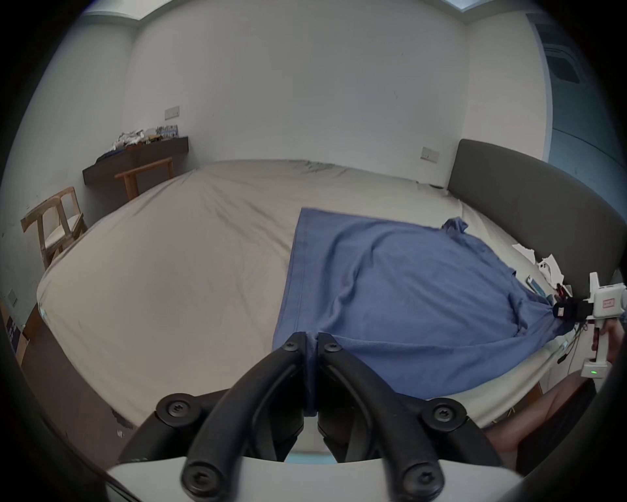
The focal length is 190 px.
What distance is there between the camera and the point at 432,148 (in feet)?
3.812

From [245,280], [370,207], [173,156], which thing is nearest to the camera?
[245,280]

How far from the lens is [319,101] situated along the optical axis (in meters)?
1.023

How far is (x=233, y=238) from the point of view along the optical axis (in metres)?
0.381

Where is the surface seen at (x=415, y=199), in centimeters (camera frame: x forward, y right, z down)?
(82.1, 50.8, -26.2)

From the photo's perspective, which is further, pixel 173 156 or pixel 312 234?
pixel 173 156

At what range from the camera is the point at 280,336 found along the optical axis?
0.214 metres

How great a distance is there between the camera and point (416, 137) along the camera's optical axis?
3.701ft

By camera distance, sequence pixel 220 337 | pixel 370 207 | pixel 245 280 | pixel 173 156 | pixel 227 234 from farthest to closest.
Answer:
1. pixel 173 156
2. pixel 370 207
3. pixel 227 234
4. pixel 245 280
5. pixel 220 337

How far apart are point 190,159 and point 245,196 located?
1.188 meters

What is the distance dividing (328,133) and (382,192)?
28.04 inches

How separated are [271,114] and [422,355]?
149.0 cm

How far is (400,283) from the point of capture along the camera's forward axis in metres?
0.307

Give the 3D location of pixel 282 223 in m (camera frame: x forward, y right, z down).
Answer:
(0.453, -0.077, -0.071)

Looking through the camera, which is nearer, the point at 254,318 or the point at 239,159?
the point at 254,318

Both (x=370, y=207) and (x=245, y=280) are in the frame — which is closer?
(x=245, y=280)

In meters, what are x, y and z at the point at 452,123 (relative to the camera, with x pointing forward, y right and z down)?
(1.004, 1.147, -1.067)

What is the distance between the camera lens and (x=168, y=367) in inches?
5.89

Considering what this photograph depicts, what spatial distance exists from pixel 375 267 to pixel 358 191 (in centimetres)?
52.1

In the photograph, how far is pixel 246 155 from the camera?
1.248m

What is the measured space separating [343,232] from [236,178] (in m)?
0.623

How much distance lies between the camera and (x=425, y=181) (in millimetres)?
1329

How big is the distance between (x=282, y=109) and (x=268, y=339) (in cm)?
140.7
